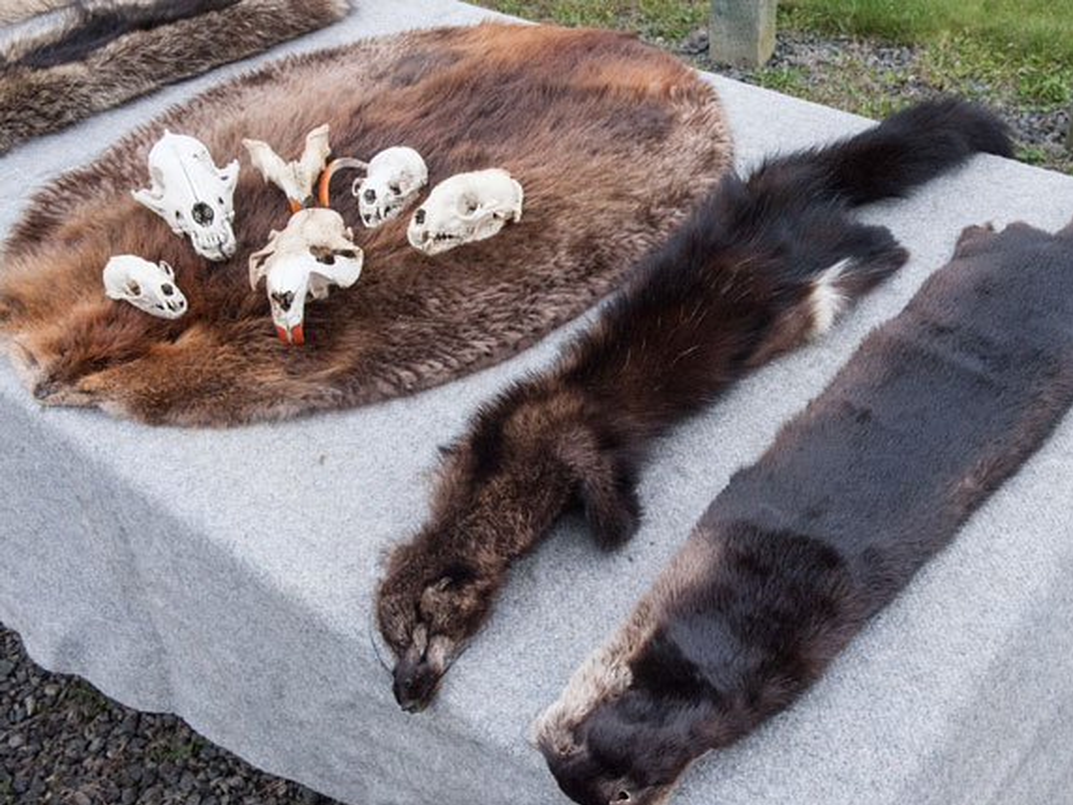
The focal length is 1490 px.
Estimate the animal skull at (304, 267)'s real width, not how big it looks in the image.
0.09 m.

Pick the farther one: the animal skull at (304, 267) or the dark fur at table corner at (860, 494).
The animal skull.

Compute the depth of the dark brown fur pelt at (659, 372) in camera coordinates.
1.36 m.

